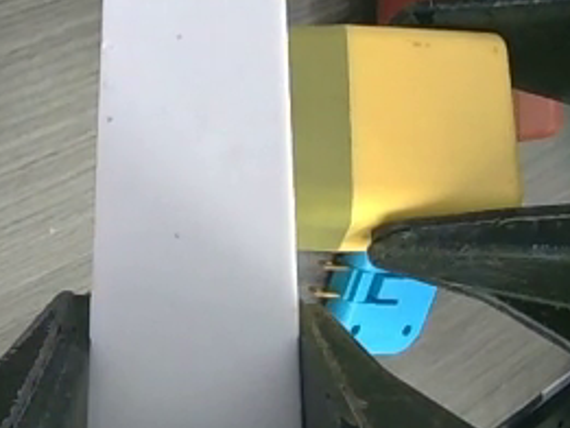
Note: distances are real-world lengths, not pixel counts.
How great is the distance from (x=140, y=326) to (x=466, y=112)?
0.08m

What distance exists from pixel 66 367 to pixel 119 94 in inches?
1.85

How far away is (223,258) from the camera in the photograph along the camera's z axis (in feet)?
0.42

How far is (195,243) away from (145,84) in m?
0.03

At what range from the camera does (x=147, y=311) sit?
123mm

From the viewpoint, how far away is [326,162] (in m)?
0.16

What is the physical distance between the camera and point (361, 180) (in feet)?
0.52

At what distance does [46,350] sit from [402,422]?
0.153 ft

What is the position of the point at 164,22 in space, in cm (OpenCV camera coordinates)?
(-2.0, -3.1, 13.7)

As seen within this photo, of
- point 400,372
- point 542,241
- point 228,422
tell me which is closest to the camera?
point 228,422

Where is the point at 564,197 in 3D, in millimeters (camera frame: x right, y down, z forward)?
(150, -9, 476)

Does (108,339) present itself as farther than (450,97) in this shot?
No

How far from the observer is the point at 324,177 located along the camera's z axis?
157 millimetres

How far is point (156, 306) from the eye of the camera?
12.4 cm

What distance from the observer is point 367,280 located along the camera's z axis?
1.213 ft

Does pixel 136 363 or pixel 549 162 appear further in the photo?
pixel 549 162

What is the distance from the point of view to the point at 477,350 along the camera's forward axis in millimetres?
478
